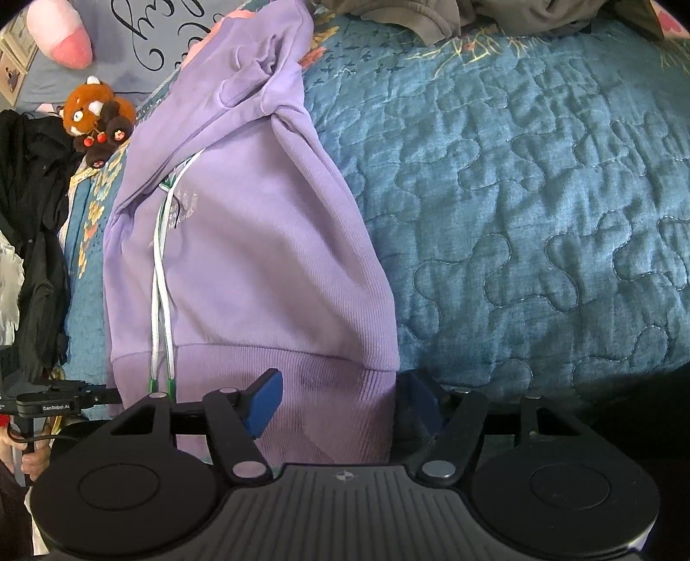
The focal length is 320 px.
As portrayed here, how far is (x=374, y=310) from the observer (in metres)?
0.150

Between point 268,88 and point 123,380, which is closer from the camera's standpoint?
point 268,88

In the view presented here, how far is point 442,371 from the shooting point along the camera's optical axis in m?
0.147

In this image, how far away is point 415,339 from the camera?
0.156m

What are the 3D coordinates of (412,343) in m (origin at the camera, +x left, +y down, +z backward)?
(-0.034, 0.021, -0.157)

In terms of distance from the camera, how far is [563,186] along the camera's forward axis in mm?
130

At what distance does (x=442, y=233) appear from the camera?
159mm

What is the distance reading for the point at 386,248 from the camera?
17.2cm

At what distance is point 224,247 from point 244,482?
7.75 inches

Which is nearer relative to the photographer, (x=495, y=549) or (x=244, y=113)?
(x=495, y=549)

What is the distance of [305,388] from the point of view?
6.74 inches

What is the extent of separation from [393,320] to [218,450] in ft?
0.349

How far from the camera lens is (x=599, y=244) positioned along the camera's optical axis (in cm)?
11.7

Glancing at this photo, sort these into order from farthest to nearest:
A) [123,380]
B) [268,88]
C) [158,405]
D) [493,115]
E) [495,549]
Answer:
[123,380]
[268,88]
[493,115]
[158,405]
[495,549]

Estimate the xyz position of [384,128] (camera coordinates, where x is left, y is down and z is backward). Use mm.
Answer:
(-26, -113, -190)

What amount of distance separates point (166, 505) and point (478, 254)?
0.510 ft

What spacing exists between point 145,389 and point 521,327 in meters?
0.291

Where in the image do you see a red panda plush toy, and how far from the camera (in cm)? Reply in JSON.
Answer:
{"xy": [97, 115], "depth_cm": 50.2}

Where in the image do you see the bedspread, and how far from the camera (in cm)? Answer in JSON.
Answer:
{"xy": [538, 194], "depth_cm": 13.6}
